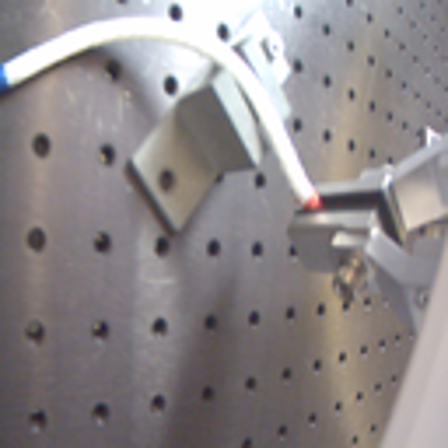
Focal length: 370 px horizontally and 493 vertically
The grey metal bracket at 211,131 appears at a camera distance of 14.0 cm.
